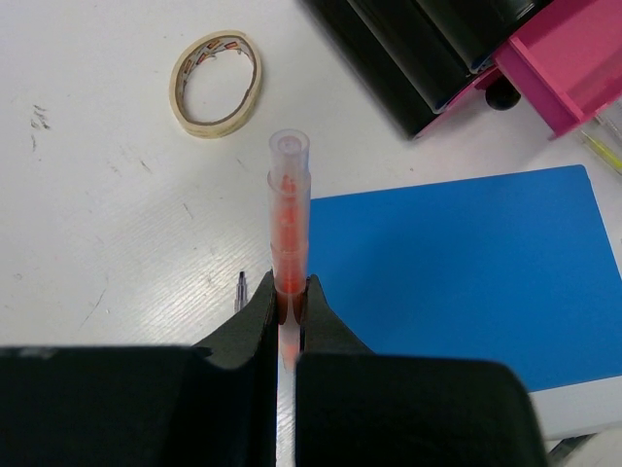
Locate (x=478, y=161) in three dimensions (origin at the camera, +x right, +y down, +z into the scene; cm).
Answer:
(16.5, -7.2, 37.0)

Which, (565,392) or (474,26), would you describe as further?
(565,392)

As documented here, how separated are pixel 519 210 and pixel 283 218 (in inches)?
13.57

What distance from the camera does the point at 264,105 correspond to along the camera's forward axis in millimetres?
361

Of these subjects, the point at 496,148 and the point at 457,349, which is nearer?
the point at 457,349

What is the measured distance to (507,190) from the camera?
367mm

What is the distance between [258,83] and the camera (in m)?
0.347

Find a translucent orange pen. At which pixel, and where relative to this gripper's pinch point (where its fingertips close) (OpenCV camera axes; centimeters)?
[289, 215], offset (0.1, -2.2, -6.0)

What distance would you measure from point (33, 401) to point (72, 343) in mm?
349

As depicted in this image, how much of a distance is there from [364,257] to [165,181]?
0.634ft

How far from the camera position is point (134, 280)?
331 millimetres

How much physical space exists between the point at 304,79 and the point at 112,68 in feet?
0.595

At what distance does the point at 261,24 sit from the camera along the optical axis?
1.219 ft

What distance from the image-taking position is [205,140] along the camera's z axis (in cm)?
35.2

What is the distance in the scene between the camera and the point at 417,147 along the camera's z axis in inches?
14.46

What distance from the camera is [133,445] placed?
0.029 metres

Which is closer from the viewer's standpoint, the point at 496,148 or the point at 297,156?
the point at 297,156

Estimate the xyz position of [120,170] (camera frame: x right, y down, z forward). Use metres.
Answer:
(-0.172, -0.059, 0.342)
